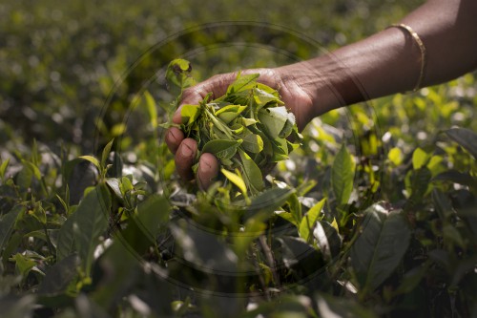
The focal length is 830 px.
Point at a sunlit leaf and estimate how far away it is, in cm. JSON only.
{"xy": [91, 223], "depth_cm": 63.1}
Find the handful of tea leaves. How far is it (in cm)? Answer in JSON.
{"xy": [242, 131], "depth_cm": 72.8}
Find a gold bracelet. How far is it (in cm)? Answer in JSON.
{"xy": [420, 48], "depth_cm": 91.7}
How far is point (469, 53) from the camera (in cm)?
94.0
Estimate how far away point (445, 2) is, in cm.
92.6
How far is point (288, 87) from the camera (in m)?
0.806
